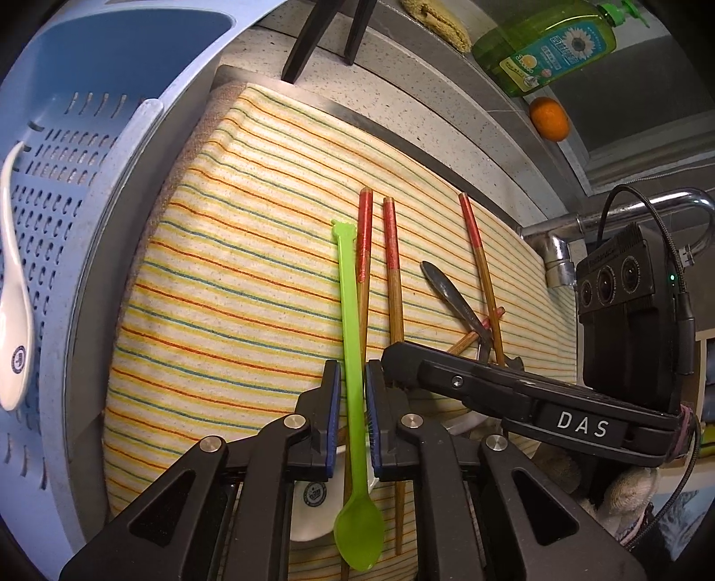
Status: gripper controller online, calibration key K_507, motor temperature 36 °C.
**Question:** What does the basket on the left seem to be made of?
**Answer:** It seems to be made of plastic.

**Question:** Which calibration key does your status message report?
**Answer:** K_507

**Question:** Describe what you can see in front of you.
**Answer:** A black gripper is at a green spoon above a striped cloth with red-ended chopsticks and other utensils on it, with a blue basket to the left and a metal tap, a green bottle and an orange fruit-like object to the right.

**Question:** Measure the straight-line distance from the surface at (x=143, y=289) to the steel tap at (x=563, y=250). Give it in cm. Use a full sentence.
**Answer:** A straight line from the surface at (x=143, y=289) to the steel tap at (x=563, y=250) would be 39.4cm long.

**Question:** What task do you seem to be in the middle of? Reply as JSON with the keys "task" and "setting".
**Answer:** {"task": "picking up and sorting utensils", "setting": "kitchen counter by a sink"}

